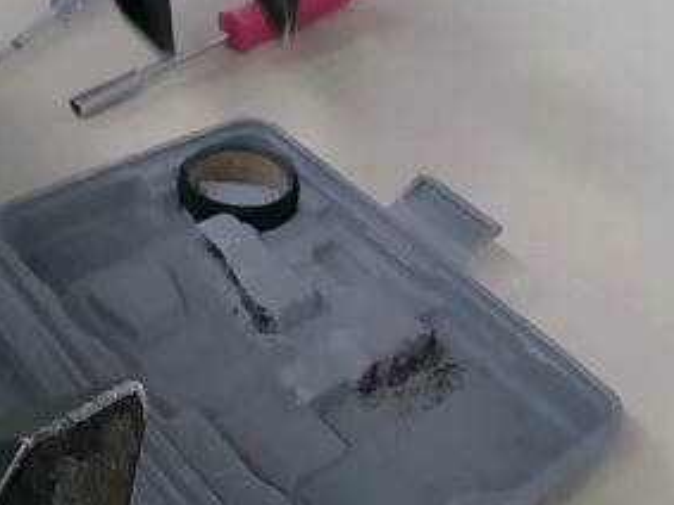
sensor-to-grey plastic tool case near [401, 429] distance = 27.1 cm
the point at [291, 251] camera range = 33.2 cm
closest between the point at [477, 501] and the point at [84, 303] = the point at [477, 501]
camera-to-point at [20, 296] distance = 30.4 cm
